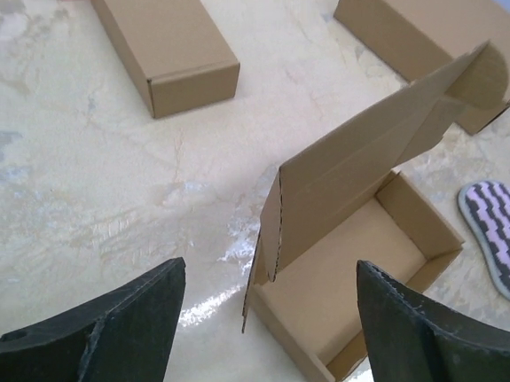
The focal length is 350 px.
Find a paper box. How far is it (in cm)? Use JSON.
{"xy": [315, 213], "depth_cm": 25.1}
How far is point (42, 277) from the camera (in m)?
0.266
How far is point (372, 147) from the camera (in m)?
0.224
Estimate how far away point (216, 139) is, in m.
0.358
